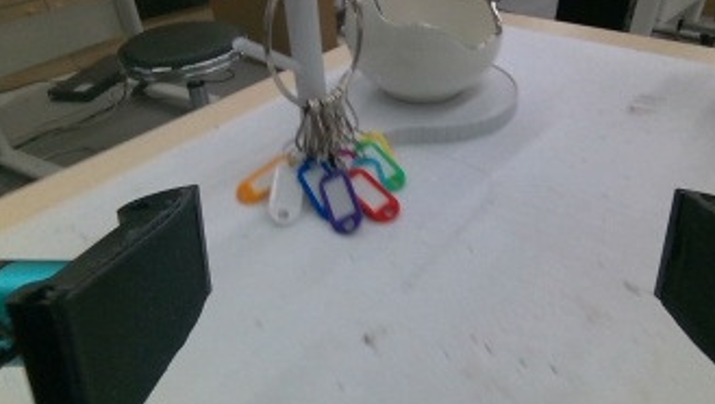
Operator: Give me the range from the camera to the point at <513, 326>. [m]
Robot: around 0.238 metres
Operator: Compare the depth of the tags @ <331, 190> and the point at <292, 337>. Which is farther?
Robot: the tags @ <331, 190>
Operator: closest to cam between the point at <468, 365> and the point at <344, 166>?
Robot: the point at <468, 365>
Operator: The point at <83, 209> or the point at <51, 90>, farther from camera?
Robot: the point at <51, 90>
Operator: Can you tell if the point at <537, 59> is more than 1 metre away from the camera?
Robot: no
